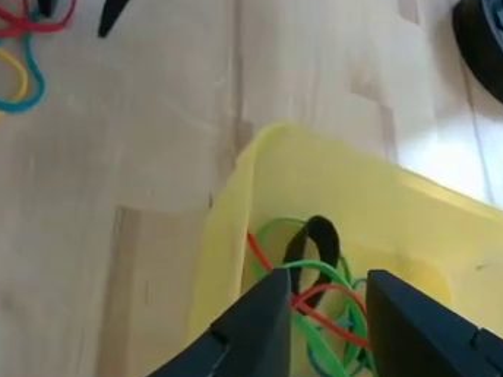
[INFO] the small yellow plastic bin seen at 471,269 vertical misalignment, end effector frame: 0.078 metres down
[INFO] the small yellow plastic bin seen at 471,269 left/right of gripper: right
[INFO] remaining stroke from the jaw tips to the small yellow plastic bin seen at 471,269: 0.166 metres
